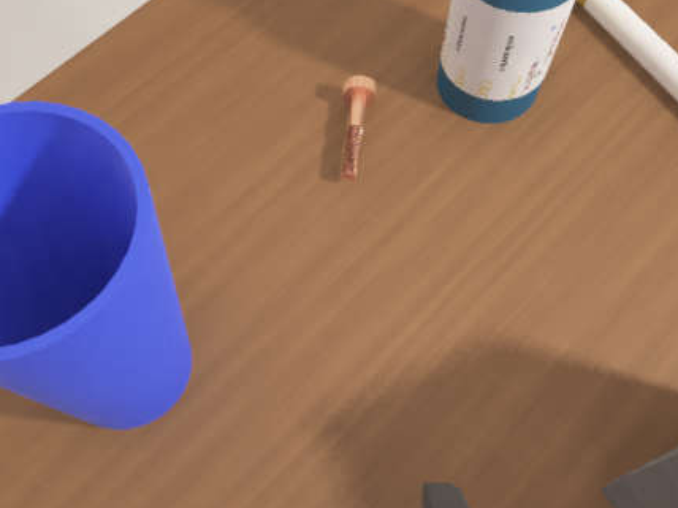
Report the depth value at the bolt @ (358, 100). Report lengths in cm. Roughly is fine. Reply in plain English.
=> Its depth is about 29 centimetres.
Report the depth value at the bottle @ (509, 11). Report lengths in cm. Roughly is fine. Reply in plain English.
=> Its depth is about 25 centimetres.
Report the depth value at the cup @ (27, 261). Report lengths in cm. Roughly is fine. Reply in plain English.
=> Its depth is about 21 centimetres.
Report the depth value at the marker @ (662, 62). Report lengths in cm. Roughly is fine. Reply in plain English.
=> Its depth is about 30 centimetres.
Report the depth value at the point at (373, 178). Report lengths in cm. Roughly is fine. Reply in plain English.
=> Its depth is about 29 centimetres.
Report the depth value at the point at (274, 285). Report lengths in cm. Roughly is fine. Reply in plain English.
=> Its depth is about 26 centimetres.
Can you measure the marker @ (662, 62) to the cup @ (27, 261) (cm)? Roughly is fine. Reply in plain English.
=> 26 centimetres
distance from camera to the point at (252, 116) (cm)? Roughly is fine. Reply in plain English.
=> About 30 centimetres.
